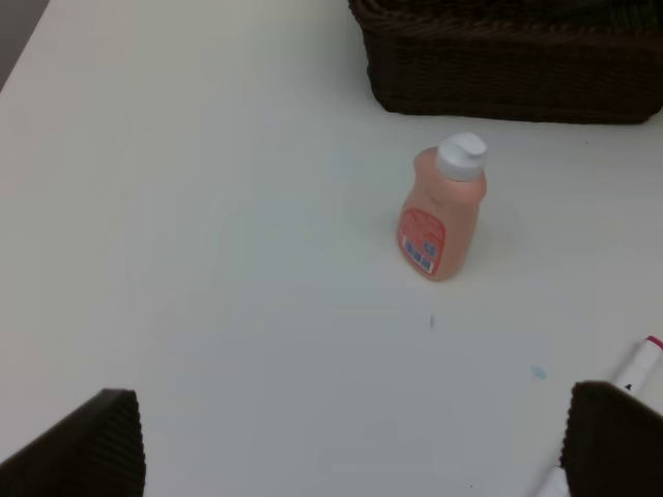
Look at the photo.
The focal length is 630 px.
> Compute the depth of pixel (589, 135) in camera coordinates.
528mm
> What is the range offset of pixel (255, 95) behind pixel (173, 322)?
124mm
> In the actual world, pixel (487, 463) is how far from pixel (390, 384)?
71mm
